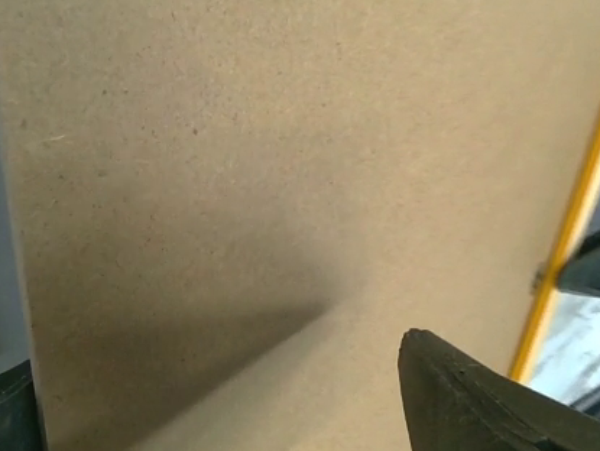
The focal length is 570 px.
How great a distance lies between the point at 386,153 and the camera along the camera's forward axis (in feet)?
0.537

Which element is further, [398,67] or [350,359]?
[350,359]

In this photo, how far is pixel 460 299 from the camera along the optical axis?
9.85 inches

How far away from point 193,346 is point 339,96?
6.8 cm

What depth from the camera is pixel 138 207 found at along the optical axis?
0.104 meters

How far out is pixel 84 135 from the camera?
92mm

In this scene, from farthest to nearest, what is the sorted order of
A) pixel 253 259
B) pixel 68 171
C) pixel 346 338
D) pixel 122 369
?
pixel 346 338, pixel 253 259, pixel 122 369, pixel 68 171

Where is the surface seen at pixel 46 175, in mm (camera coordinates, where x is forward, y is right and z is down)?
(89, -40, -8)

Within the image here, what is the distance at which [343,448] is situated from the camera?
0.212 metres

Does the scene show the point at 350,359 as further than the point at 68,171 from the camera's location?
Yes

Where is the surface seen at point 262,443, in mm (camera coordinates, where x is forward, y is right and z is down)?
(165, -11, 65)

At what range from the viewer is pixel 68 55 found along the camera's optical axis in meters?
0.086

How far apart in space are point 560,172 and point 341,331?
172 mm

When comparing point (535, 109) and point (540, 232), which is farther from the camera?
point (540, 232)

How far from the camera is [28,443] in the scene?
0.314ft

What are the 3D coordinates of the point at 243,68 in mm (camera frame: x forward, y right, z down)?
(113, -11, -30)

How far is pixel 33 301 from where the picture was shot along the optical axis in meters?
0.094

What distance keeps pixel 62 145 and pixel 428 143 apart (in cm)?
12.0

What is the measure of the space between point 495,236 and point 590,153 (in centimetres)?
9.8

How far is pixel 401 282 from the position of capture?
0.199 metres

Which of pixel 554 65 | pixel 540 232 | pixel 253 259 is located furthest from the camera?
pixel 540 232

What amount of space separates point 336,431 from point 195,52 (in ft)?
0.486

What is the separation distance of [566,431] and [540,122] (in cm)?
19.1
